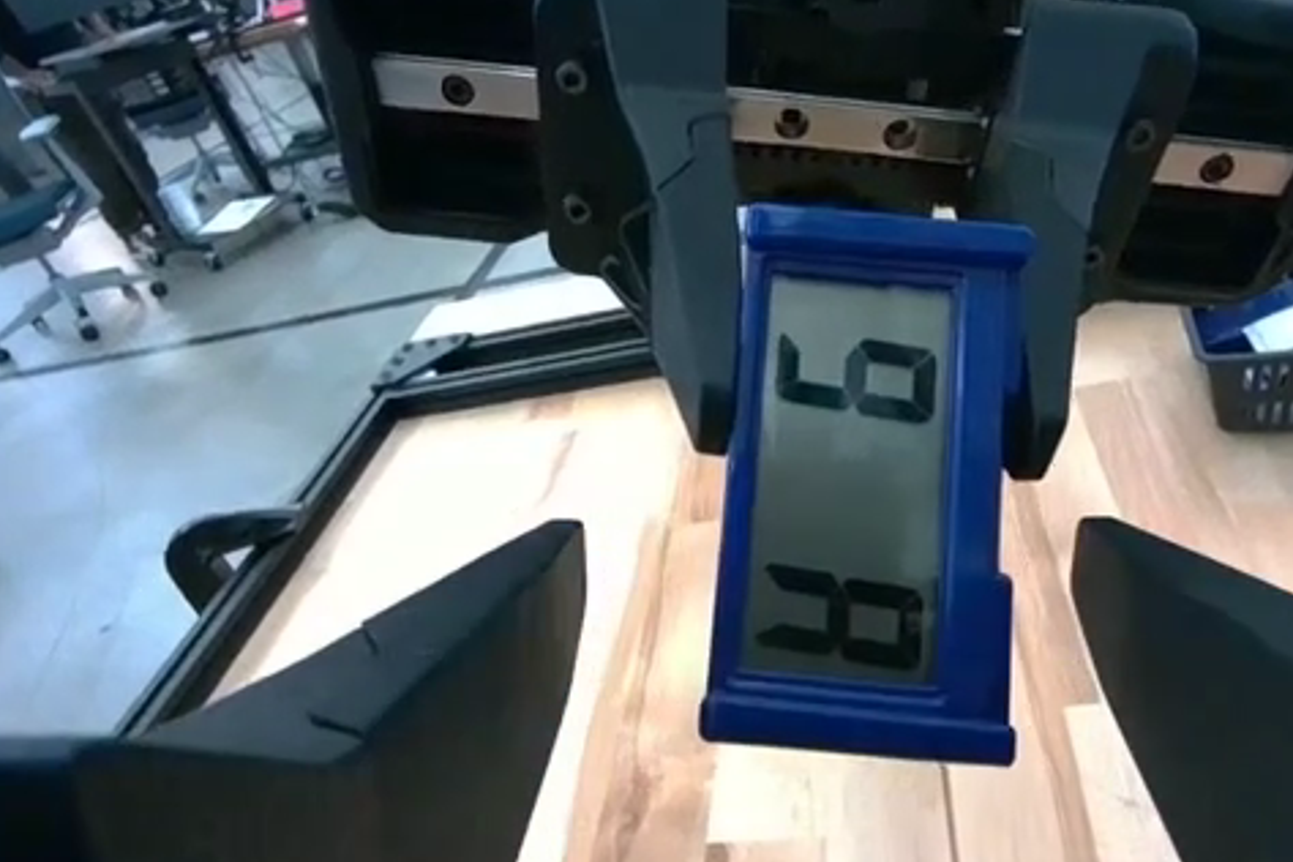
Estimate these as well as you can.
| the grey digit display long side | 4.3 cm. |
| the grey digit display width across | 2.0 cm. |
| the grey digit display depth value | 9.5 cm. |
